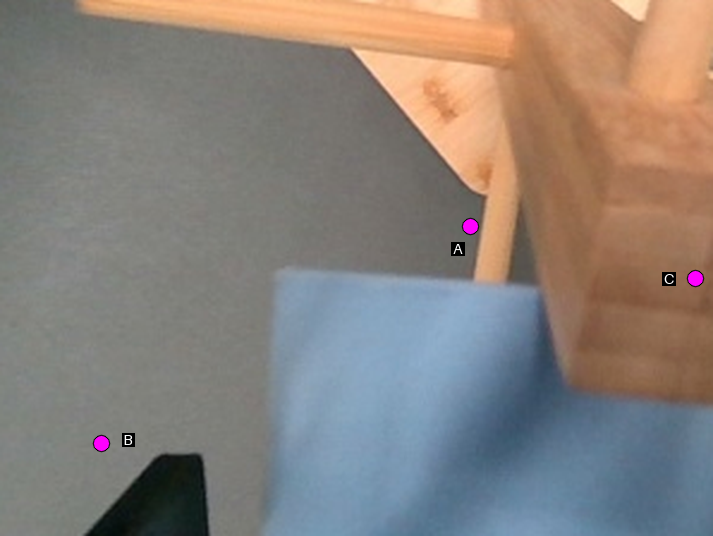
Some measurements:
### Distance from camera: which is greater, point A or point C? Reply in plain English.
Point A is more distant.

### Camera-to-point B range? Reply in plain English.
51.8 centimeters, roughly.

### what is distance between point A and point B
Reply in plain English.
Straight line: 22.3 centimeters.

